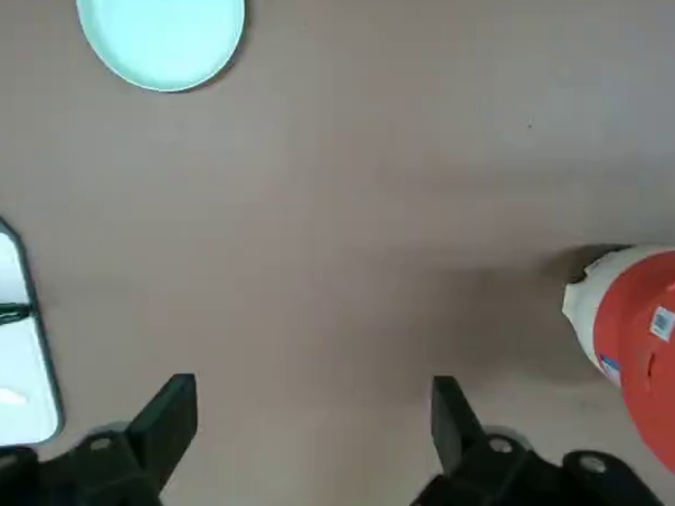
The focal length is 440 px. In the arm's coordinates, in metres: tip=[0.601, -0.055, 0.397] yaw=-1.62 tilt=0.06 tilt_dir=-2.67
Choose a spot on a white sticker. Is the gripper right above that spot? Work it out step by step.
White sticker: pixel (663, 323)
Where the gripper would land: (329, 227)
Offset right in the image ≈ 0.313 m
Offset up in the image ≈ -0.067 m
Image right, in the arm's axes = (cos(yaw), sin(yaw)) = (cos(-1.62), sin(-1.62)) = (-0.049, -0.999)
Image up, in the arm's axes = (-sin(yaw), cos(yaw)) = (0.999, -0.049)
Move = offset right × image right + offset up × image up = 0.313 × (-0.049, -0.999) + (-0.067) × (0.999, -0.049) = (-0.082, -0.309) m
Target = tip + move = (0.601, -0.055) + (-0.082, -0.309) = (0.519, -0.364) m
Length of the move = √((-0.082)² + (-0.309)²) = 0.320 m
Lined up (within 0.02 m)? 0.320 ≥ 0.02, so no
